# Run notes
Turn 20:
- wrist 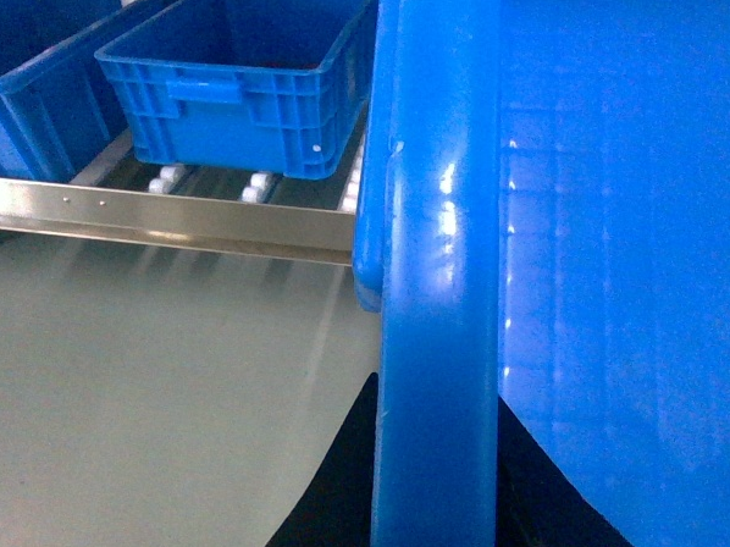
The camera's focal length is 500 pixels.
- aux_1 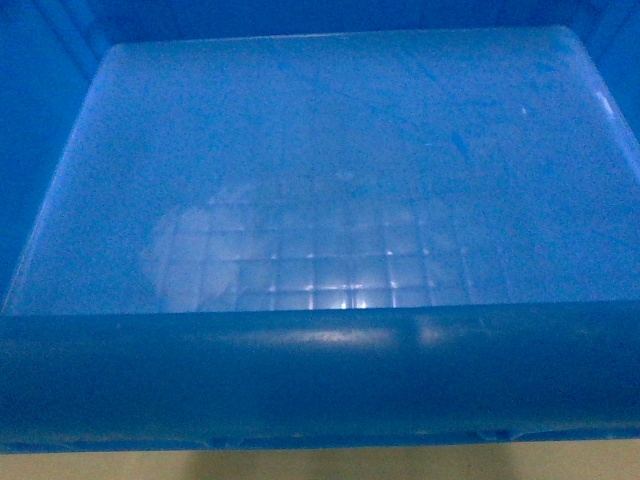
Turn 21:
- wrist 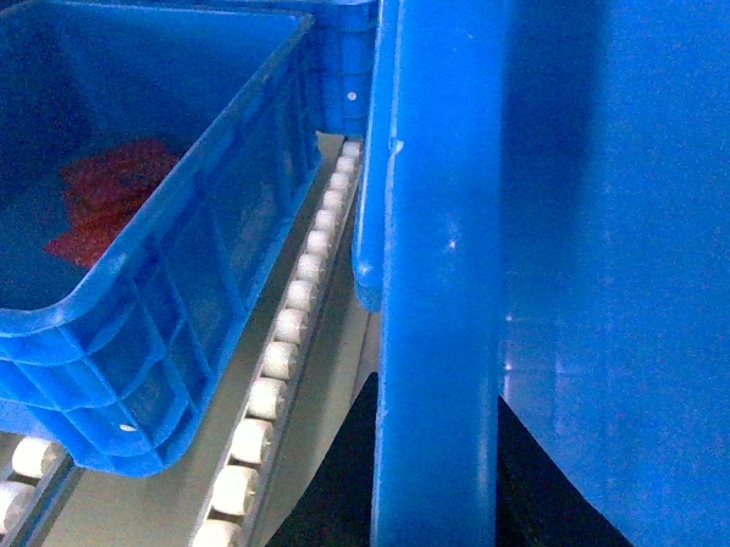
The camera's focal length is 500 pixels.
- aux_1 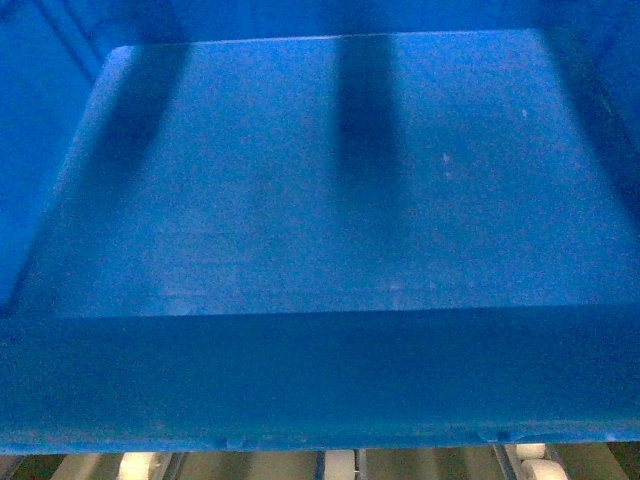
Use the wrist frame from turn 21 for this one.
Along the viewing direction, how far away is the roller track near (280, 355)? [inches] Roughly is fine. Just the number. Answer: 16
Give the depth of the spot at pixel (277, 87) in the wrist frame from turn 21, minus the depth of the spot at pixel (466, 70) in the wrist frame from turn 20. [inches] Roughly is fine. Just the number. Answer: 14
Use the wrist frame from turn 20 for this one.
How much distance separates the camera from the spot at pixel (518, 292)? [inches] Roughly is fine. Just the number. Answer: 9
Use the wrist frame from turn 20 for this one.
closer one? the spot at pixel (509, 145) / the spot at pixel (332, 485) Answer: spot at pixel (332, 485)
